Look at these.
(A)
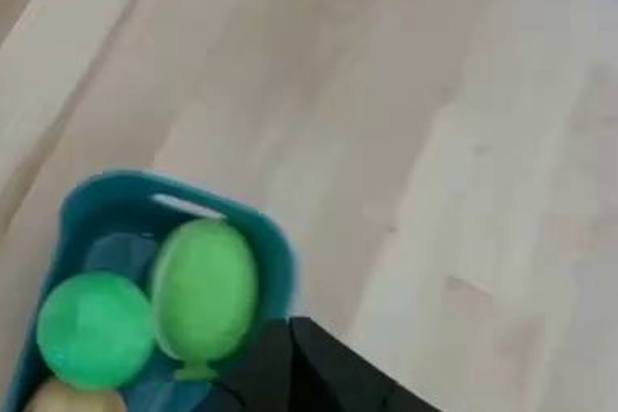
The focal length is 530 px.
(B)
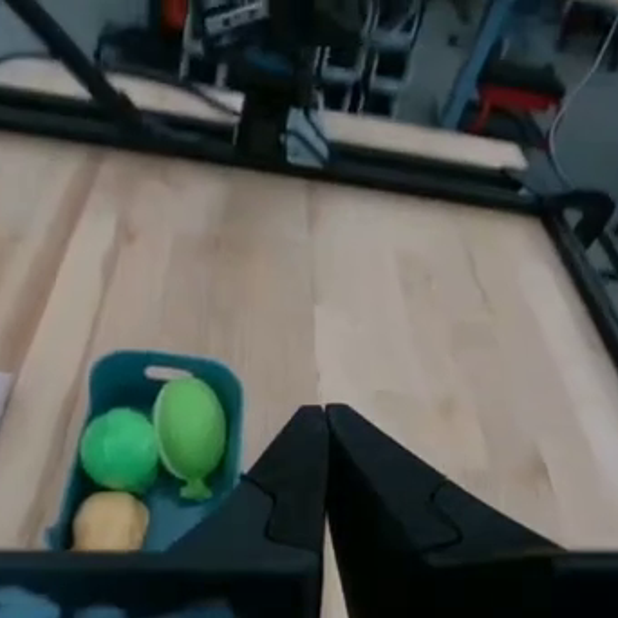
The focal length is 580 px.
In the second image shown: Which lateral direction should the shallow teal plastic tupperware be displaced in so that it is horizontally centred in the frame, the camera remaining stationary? right
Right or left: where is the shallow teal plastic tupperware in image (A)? left
